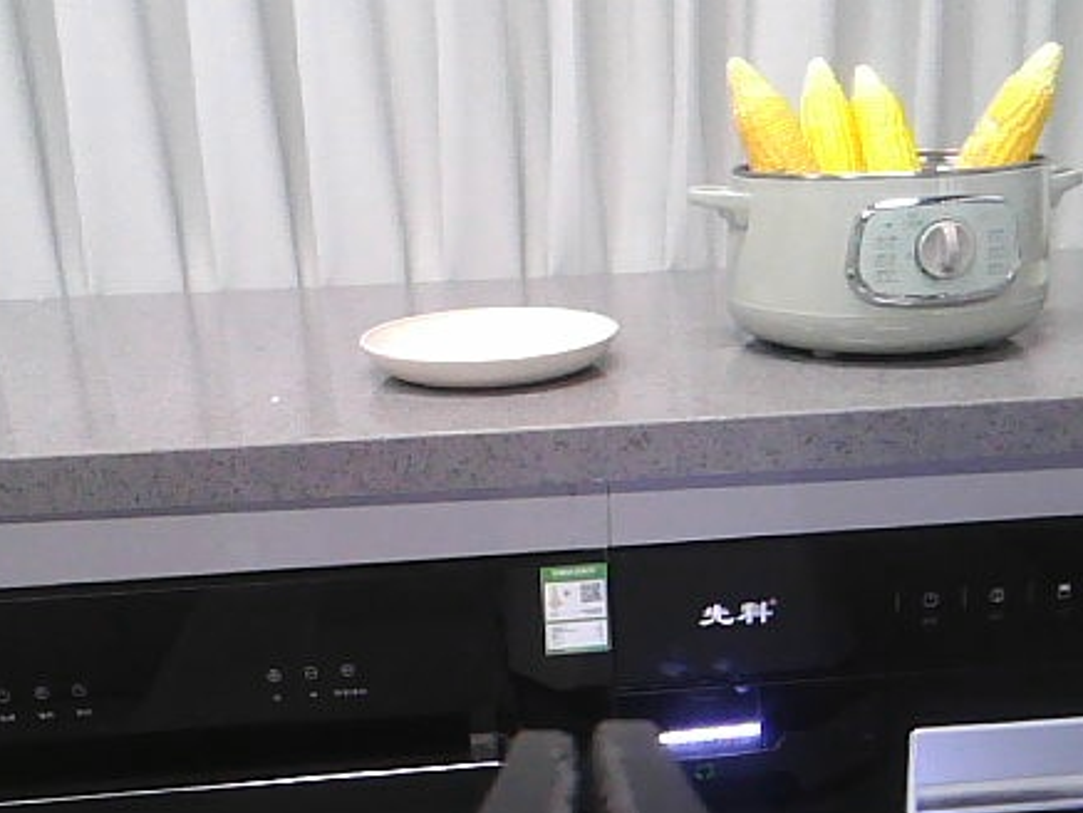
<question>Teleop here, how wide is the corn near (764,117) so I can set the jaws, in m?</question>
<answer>0.043</answer>
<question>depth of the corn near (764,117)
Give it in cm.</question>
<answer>91.8</answer>
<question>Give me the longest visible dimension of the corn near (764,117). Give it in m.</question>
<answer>0.081</answer>
